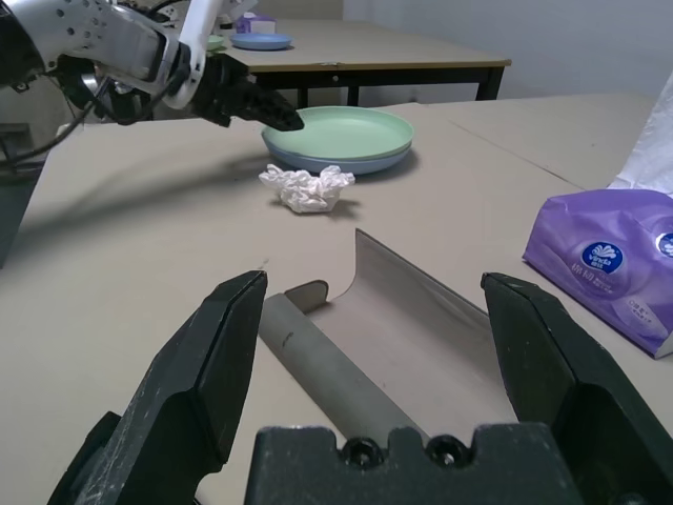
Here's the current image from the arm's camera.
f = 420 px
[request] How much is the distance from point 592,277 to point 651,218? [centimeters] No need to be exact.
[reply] Around 5 cm.
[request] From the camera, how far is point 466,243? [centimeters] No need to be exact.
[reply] About 38 cm from the camera.
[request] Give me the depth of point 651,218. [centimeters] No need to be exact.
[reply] About 27 cm.
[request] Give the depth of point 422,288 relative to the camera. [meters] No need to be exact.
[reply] Somewhere near 0.26 m.
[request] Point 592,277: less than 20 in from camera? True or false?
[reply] True
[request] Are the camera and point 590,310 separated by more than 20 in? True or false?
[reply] False
